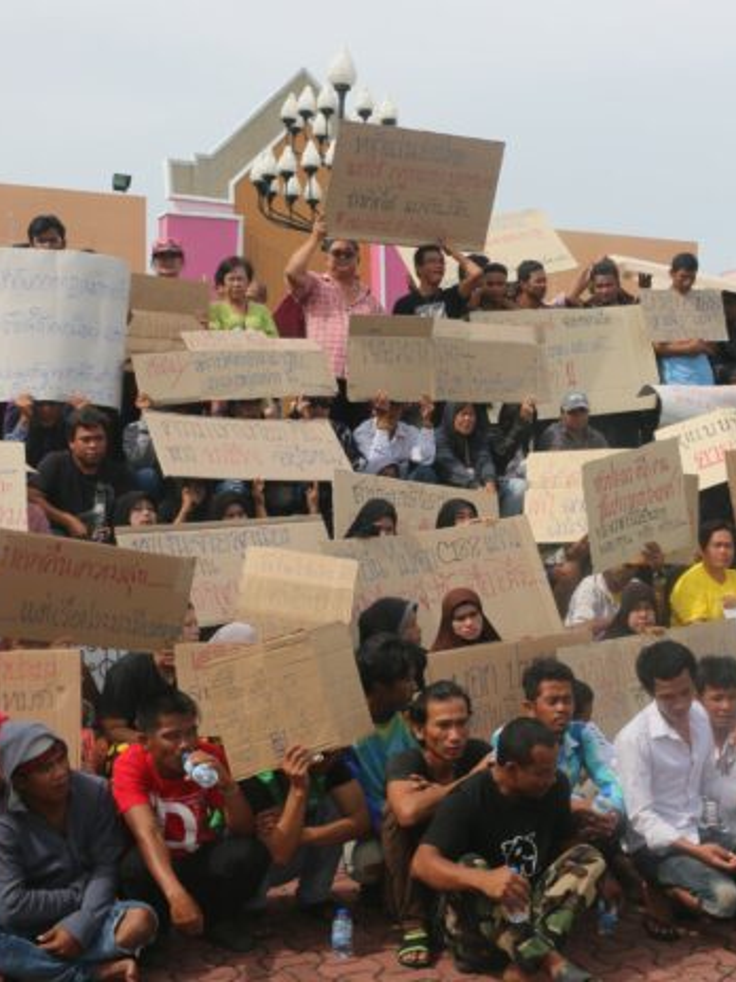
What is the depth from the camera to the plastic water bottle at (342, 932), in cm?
594.5
